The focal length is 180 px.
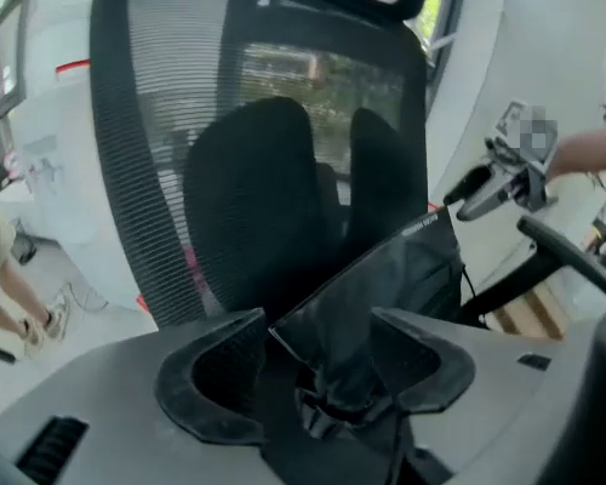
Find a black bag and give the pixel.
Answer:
(393, 278)

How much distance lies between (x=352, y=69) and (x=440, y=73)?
86.6cm

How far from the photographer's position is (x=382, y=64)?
0.609 feet

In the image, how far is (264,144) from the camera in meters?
0.149

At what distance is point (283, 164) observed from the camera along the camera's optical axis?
162 mm

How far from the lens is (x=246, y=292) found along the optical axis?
0.577ft

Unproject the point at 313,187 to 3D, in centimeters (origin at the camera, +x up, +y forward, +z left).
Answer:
(5.8, 18.5, -1.0)

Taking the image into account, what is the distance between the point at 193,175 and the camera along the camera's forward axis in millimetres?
128

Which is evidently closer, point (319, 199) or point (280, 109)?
point (280, 109)

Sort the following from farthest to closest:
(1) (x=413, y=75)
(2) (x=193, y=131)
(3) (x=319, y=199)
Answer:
(1) (x=413, y=75) → (3) (x=319, y=199) → (2) (x=193, y=131)

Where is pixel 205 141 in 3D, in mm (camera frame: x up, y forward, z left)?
(79, 125, 80)

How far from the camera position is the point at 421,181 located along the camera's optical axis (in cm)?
28.6

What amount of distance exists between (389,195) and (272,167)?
0.598 feet

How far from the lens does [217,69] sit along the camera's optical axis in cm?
10.9

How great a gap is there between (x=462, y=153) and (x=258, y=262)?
0.841m

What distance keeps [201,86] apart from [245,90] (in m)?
0.038

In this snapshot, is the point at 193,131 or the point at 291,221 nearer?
the point at 193,131

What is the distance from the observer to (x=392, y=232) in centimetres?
27.1
